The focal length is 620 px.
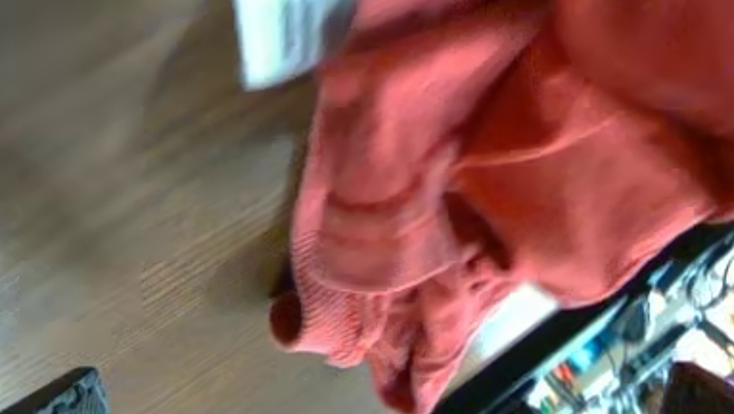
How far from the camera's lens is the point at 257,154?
10.1 cm

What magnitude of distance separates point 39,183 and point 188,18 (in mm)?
29

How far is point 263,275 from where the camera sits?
0.439 feet

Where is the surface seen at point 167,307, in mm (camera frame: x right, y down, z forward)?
(-38, 19, 120)

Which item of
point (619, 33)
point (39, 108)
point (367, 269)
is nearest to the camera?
point (39, 108)

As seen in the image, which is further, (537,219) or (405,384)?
(405,384)

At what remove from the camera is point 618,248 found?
0.133 m

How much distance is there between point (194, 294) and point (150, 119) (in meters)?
0.049

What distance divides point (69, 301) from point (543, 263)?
9.1cm

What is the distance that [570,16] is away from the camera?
91mm

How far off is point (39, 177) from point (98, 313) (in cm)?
3.7

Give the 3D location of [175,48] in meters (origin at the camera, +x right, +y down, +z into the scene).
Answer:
(-0.023, -0.020, 0.077)

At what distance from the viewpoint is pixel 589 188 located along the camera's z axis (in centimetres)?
12.1

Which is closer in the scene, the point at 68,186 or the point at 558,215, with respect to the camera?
the point at 68,186

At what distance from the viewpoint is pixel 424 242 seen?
12.0 cm

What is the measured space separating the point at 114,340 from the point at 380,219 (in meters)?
0.055

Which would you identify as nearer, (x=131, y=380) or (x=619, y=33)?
(x=619, y=33)

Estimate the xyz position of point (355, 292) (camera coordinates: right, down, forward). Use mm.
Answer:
(-2, 17, 127)

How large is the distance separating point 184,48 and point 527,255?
0.275 feet

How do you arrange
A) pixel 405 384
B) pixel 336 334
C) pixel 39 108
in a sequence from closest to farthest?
pixel 39 108 < pixel 336 334 < pixel 405 384

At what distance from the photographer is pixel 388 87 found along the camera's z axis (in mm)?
90

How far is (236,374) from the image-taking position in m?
0.166

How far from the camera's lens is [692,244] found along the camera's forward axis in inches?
16.91
